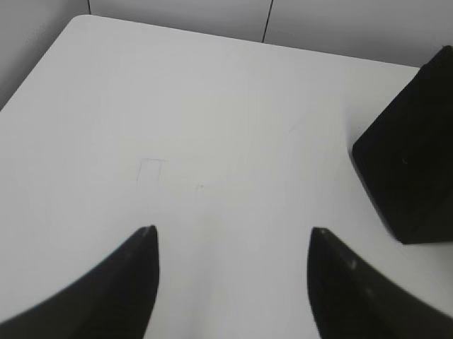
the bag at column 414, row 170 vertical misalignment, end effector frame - 0.072 m down.
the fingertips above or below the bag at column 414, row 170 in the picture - Below.
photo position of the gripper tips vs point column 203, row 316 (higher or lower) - Higher.
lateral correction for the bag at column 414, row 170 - Right.
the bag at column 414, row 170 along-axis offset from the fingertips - 0.254 m.
